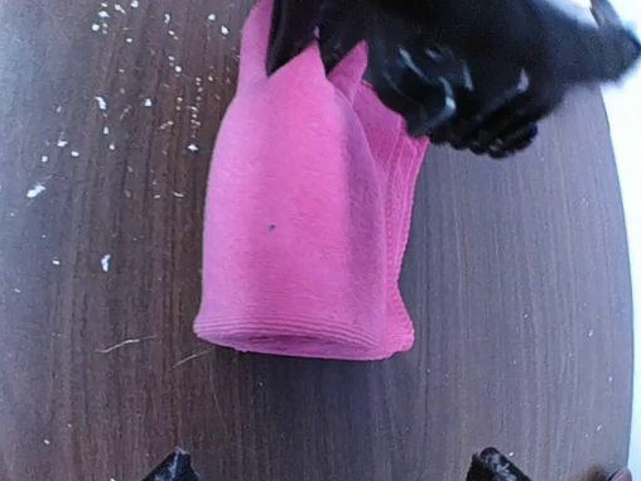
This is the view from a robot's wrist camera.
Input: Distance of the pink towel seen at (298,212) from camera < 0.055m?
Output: No.
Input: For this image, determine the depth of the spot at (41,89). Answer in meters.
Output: 0.147m.
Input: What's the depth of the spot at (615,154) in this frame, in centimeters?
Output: 48.8cm.
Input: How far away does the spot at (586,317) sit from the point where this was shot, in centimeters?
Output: 36.0cm.
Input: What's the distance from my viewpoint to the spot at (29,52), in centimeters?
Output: 14.4cm.
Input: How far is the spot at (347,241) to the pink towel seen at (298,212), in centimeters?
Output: 1.8cm.
